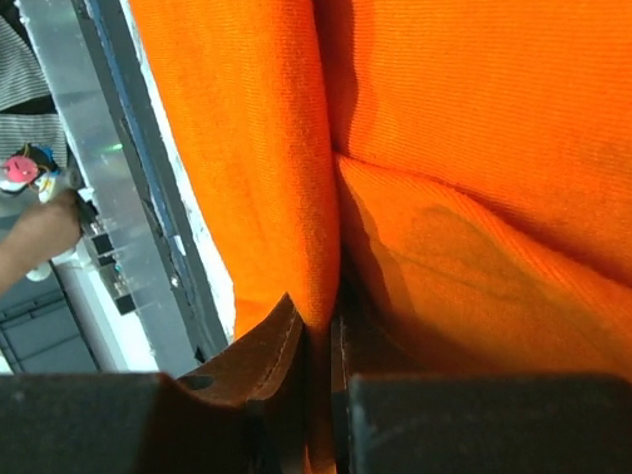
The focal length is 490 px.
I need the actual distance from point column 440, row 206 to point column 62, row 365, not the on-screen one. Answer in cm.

About 259.5 centimeters, straight-line.

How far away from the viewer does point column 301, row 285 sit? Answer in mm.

That's 107 millimeters.

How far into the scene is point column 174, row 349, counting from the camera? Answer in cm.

The depth is 59.1 centimeters.

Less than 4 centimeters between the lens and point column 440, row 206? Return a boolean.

False

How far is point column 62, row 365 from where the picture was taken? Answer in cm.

Depth: 231.8 centimeters.

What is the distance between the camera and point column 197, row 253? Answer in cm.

About 31.8 centimeters.

